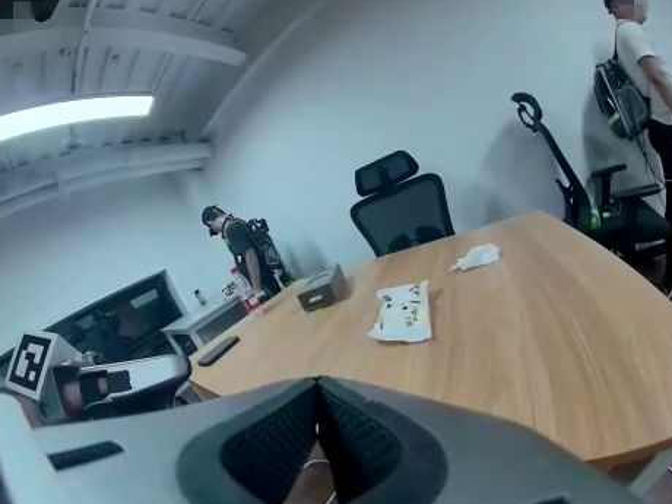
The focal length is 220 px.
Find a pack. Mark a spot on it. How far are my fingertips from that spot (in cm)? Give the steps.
Where the fingertips would meet: at (301, 376), depth: about 10.7 cm
Pack: at (403, 311), depth: about 38.2 cm
Ahead = object depth - fingertip depth = 38.2 - 10.7 = 27.5 cm
Right of the fingertips: about 16.9 cm
Down from the fingertips: about 1.9 cm
Total distance = sqrt(ahead^2 + right^2 + down^2) = sqrt(27.5^2 + 16.9^2 + 1.9^2) = 32.3 cm
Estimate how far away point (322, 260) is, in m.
2.14
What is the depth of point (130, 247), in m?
2.19
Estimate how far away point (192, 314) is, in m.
2.17
